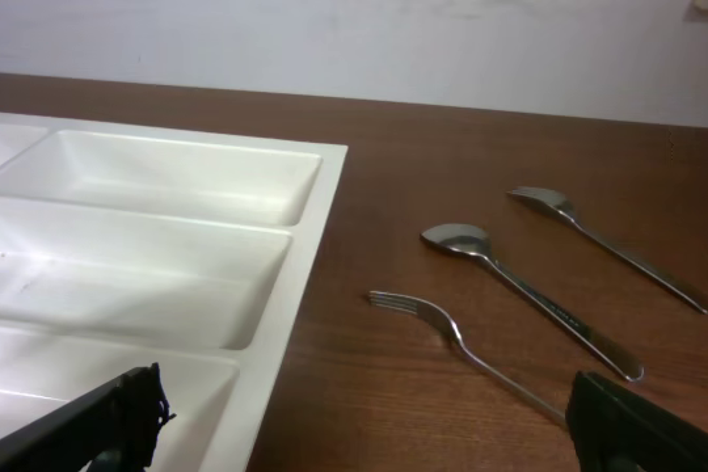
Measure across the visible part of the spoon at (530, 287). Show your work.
True size ≈ 17.7 cm
Endpoints: (439, 225), (640, 363)
Apparent size = sqrt((640 - 439)^2 + (363 - 225)^2) = 244 px
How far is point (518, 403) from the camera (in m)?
0.255
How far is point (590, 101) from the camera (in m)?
0.566
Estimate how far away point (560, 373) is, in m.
0.272
